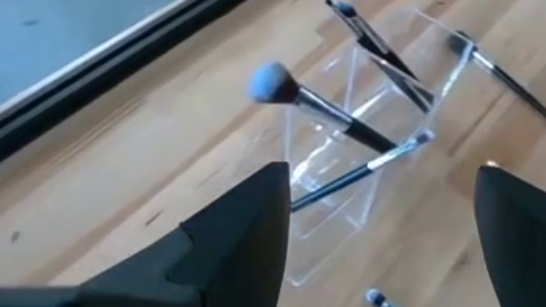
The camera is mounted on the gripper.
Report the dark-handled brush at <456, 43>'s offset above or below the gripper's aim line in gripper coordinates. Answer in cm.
down 4.9 cm
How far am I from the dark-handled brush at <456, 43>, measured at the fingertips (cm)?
36.4 cm
